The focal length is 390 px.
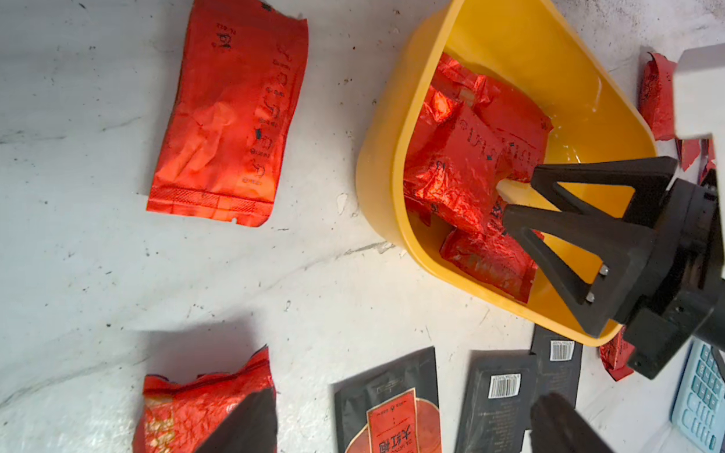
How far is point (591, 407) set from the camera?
0.394 metres

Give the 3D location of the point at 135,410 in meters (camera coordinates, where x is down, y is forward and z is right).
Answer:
(0.078, 0.201, -0.102)

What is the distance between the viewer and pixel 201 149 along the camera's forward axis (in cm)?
18.8

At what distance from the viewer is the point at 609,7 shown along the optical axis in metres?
0.343

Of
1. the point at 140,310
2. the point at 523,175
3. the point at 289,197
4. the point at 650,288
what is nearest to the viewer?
the point at 650,288

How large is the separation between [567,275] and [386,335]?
0.385 ft

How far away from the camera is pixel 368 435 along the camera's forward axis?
0.847 feet

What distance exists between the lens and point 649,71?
0.369 m

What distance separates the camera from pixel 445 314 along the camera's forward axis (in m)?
0.285

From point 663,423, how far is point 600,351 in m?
0.216

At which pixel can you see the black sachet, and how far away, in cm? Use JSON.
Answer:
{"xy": [390, 439], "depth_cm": 26.7}

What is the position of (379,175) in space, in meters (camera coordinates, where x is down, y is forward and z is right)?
(-0.024, 0.189, 0.009)

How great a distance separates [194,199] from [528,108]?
0.226 metres

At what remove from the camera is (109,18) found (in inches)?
6.90

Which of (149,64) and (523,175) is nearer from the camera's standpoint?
(149,64)

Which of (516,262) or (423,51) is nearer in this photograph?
(423,51)

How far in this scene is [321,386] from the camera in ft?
0.800
